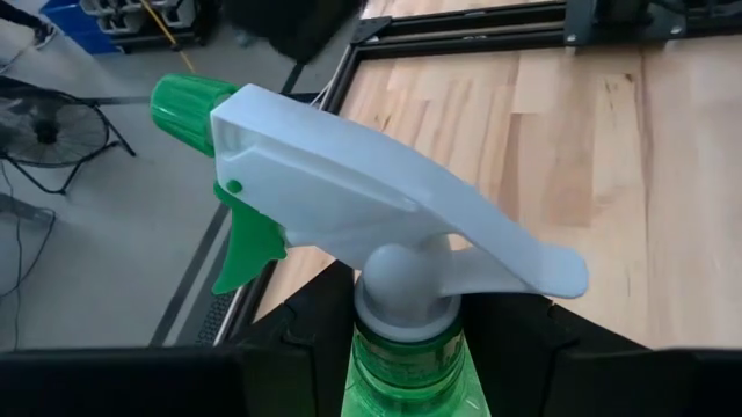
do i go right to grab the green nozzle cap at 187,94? No
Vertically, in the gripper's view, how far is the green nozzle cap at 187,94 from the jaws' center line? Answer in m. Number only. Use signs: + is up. +0.052
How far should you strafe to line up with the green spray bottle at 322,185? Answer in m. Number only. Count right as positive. -0.020
